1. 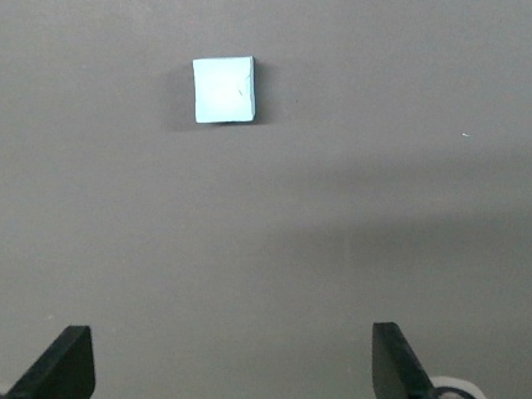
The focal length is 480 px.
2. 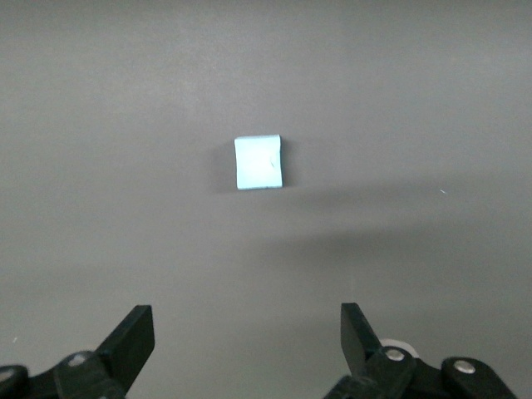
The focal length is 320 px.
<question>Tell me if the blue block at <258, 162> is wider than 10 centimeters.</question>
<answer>No</answer>
